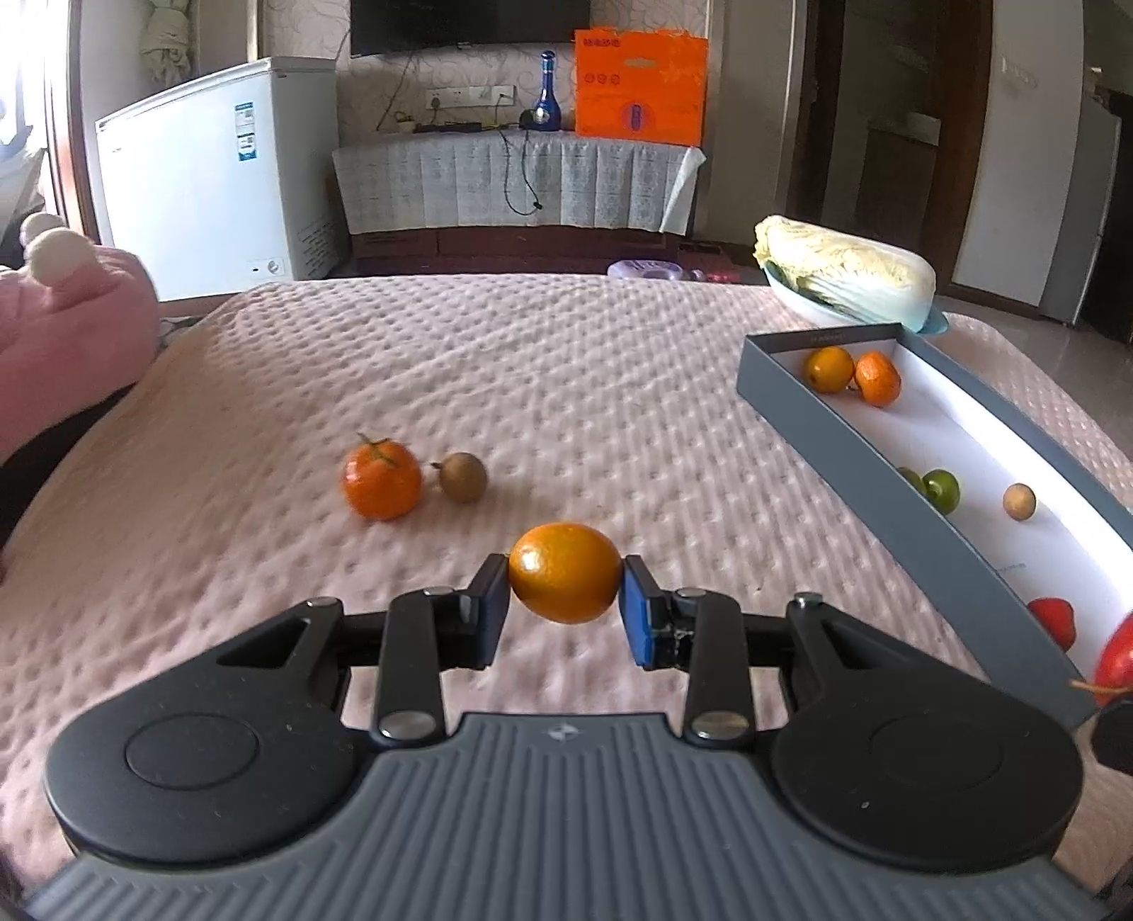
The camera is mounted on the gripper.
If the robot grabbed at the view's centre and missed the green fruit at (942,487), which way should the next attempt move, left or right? right
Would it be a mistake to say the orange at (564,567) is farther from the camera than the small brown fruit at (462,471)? yes
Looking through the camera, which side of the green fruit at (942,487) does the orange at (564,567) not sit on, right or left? right
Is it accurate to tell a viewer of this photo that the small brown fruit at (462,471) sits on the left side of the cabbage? yes
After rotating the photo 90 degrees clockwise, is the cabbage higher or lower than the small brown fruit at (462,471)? lower
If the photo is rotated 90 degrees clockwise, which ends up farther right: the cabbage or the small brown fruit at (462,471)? the cabbage
